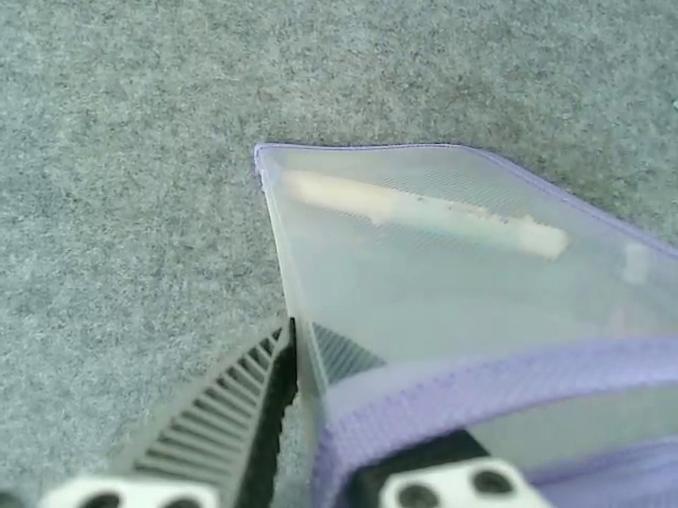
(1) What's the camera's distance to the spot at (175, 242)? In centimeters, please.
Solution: Estimated at 26.1 cm.
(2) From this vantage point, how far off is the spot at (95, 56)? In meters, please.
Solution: 0.262 m.
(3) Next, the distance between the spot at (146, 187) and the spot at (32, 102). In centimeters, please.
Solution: My estimate is 7.5 cm.
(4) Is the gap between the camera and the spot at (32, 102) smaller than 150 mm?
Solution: no
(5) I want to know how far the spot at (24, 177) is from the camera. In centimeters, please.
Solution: Depth: 25.4 cm.
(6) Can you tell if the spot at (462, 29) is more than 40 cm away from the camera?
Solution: no
